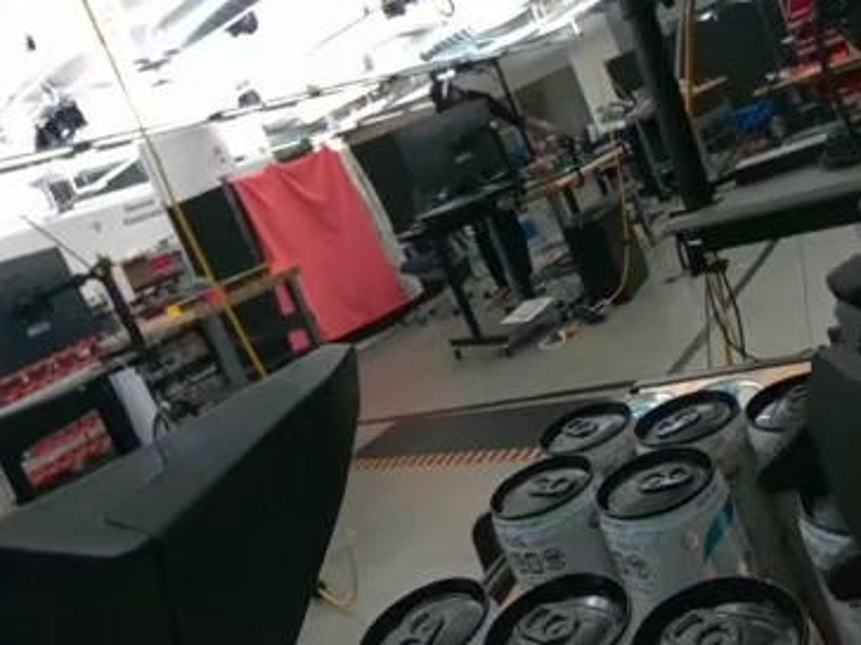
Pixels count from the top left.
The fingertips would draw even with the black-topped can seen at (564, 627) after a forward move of 4 inches.
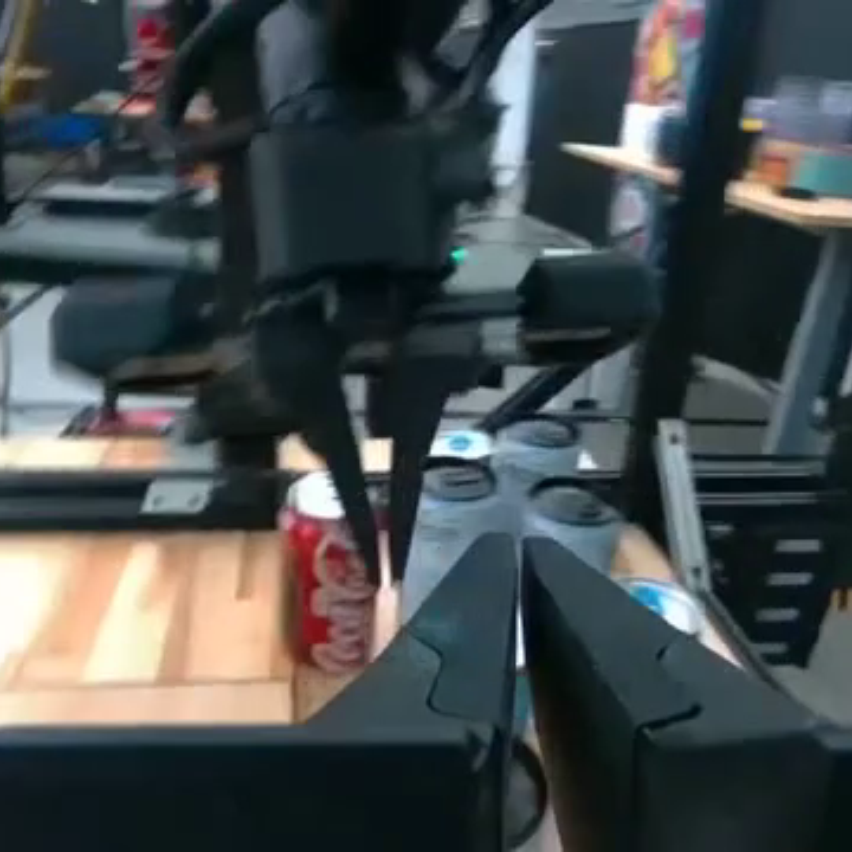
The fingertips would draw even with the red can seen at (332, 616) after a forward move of 13 inches.
